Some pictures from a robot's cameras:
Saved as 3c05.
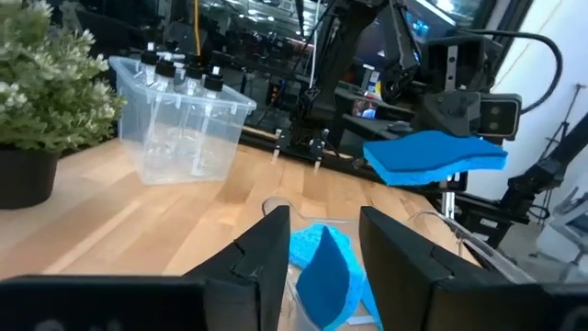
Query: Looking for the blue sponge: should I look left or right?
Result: right
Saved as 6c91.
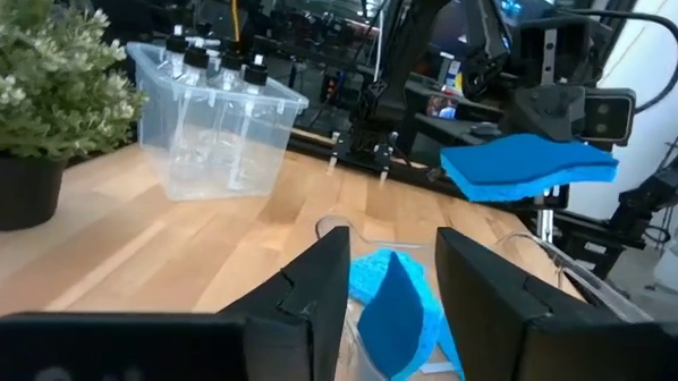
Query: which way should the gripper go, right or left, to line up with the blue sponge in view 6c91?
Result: right
